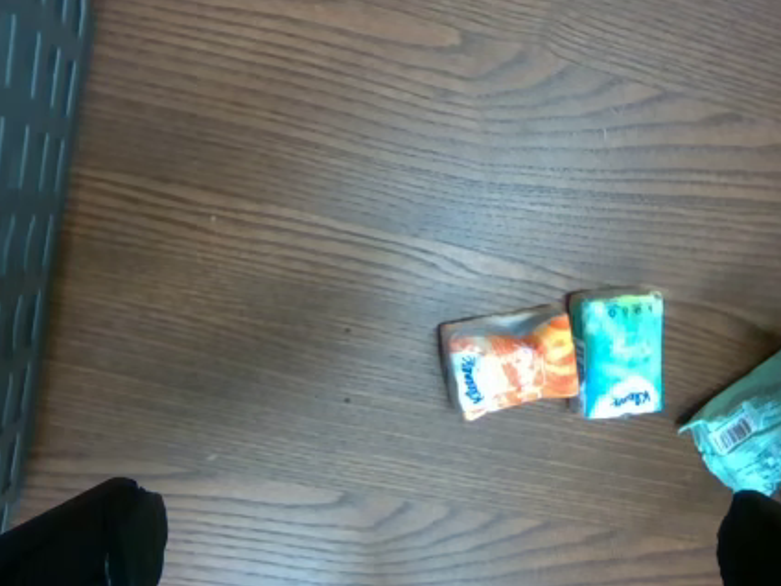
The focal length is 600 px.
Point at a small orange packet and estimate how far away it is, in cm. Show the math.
Location: (509, 351)
Opposite edges: (447, 373), (574, 350)
Apparent size = √((574 - 447)² + (373 - 350)²) = 129 px
Real size ≈ 7.4 cm
Distance = focal length · real size / apparent size = 600 · 7.4 / 129 = 34.4 cm
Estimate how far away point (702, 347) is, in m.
0.39
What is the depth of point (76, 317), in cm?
33.3
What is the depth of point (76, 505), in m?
0.08
